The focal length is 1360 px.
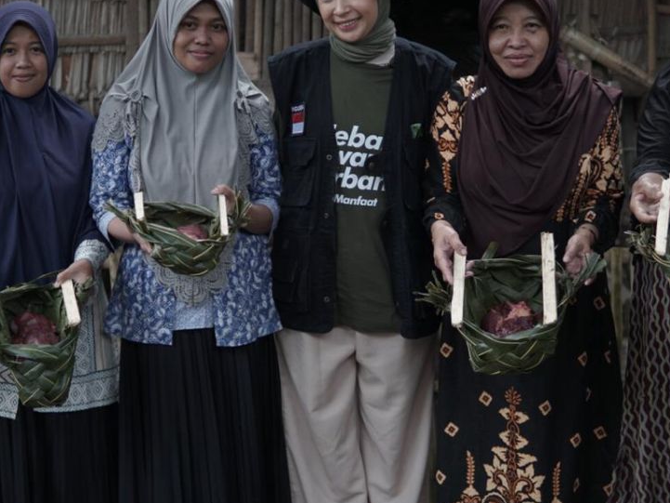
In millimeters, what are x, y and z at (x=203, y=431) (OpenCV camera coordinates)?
(-427, 587, 4472)

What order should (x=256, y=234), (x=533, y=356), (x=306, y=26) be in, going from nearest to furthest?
(x=533, y=356), (x=256, y=234), (x=306, y=26)

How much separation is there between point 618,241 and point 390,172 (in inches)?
160

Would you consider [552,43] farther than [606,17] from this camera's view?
No

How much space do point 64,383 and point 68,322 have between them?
0.19m

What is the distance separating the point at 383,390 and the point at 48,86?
1524 mm

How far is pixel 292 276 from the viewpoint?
4.59m

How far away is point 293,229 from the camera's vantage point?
4.59m

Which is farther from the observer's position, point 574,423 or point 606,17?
point 606,17

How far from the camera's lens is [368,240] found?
14.9ft

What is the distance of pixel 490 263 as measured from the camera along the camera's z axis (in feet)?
13.2

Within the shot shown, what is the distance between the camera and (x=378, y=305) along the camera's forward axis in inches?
179

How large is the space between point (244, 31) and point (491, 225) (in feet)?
13.5

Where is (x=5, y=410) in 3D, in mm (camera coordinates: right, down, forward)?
(-1047, 504, 4377)

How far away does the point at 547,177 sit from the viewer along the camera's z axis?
420cm

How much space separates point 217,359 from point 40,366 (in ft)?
2.09

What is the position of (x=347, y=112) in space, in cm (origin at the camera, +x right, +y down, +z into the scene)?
(4, -47, 456)

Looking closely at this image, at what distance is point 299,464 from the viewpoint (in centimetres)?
469

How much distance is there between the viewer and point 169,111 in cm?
449

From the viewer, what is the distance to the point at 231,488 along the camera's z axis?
14.8ft

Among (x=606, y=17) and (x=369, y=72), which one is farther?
(x=606, y=17)

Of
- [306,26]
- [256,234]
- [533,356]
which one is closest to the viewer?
[533,356]

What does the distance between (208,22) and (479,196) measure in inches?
41.3
